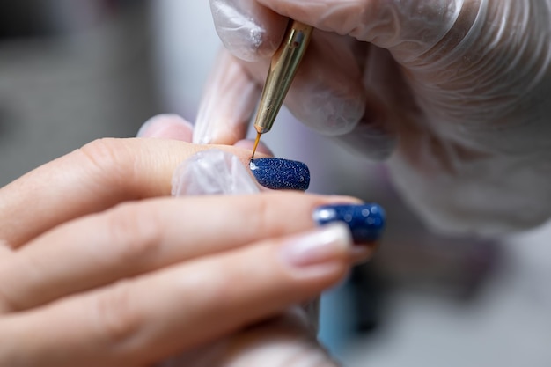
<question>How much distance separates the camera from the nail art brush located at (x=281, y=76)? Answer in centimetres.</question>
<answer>22 centimetres</answer>
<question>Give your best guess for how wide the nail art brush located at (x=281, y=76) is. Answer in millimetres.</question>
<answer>7 millimetres</answer>
